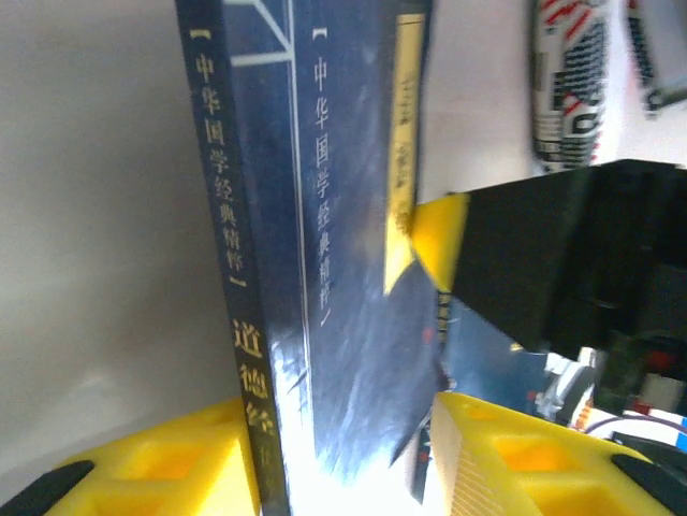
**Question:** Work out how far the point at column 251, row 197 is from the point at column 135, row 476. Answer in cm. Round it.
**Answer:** 5cm

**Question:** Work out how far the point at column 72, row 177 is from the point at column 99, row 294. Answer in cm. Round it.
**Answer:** 3cm

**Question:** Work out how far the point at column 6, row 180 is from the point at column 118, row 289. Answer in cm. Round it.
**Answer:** 3cm

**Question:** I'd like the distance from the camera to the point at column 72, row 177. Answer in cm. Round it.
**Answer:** 9cm

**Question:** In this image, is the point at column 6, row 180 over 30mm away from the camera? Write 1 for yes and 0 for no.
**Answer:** 1

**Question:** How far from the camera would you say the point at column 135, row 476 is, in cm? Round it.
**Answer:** 6cm

